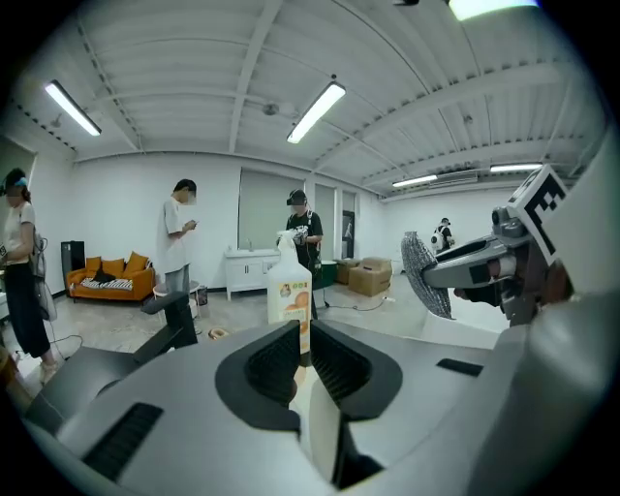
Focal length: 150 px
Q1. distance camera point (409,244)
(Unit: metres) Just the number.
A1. 0.16

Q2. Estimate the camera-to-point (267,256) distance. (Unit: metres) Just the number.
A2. 2.49

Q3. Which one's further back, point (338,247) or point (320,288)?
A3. point (338,247)

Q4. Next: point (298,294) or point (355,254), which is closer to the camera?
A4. point (298,294)

